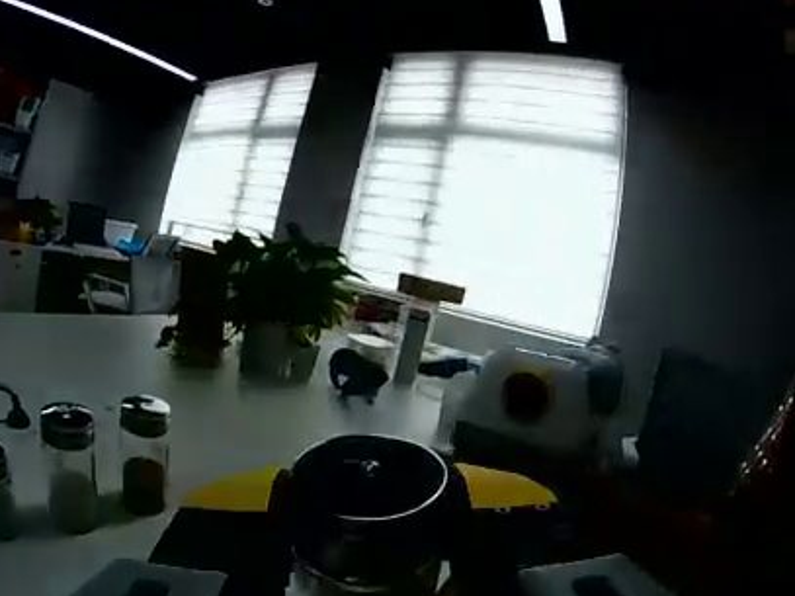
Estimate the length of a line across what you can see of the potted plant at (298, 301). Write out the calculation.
Real size ≈ 31.9 cm
Opposite edges: (227, 314), (354, 292)
Apparent size = √((354 - 227)² + (314 - 292)²) = 129 px
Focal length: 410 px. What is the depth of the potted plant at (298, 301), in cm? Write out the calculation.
Distance from the camera = focal length × real size / apparent size = 410 × 31.9 / 129 = 101.4 cm
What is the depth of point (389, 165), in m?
2.741
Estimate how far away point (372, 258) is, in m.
2.763
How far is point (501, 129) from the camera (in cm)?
238.8
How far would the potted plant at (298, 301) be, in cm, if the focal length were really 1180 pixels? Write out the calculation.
Distance from the camera = focal length × real size / apparent size = 1180 × 31.9 / 129 = 291.8 cm
